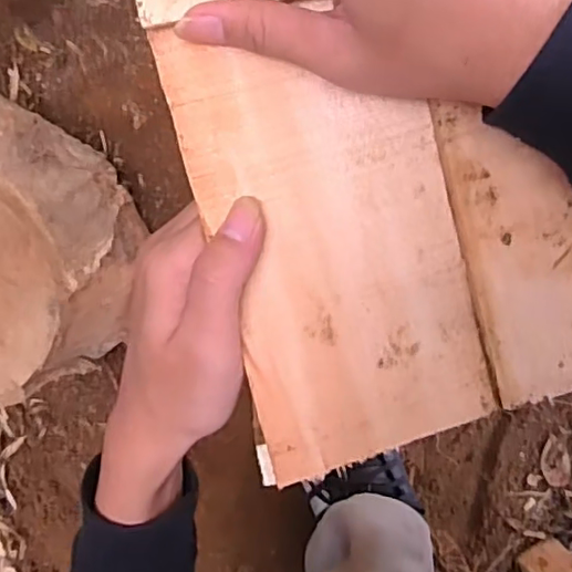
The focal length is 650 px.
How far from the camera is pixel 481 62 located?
224 mm

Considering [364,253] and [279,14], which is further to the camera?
[364,253]

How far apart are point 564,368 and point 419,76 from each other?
6.02 inches

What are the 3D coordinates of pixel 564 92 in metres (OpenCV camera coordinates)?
(0.098, -0.068, 0.219)

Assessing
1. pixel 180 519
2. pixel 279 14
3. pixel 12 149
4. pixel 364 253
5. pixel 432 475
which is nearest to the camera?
pixel 279 14

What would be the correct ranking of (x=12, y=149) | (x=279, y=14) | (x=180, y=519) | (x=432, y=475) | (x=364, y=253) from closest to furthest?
(x=279, y=14) → (x=364, y=253) → (x=180, y=519) → (x=12, y=149) → (x=432, y=475)

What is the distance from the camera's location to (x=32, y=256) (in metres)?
0.458

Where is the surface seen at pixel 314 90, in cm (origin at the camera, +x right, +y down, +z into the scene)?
(1.2, -8.2, 26.9)

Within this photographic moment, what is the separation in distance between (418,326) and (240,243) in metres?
0.090

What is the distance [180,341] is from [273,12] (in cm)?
13.3

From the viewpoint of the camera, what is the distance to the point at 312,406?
0.956ft

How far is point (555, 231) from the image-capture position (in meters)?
0.284

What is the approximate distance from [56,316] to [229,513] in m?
0.304

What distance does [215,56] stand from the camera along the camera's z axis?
0.864ft

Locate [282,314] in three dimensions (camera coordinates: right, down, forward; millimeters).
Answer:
(-1, 12, 283)

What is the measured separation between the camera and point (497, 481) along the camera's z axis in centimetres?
73.0

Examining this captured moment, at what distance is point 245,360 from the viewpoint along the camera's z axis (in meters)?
0.284

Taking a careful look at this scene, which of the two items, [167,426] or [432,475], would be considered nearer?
[167,426]

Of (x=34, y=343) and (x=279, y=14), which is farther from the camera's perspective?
(x=34, y=343)

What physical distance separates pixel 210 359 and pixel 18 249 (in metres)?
0.247

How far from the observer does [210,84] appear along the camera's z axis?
265mm

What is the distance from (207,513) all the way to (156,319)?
451 mm

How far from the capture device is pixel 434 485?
2.322 ft
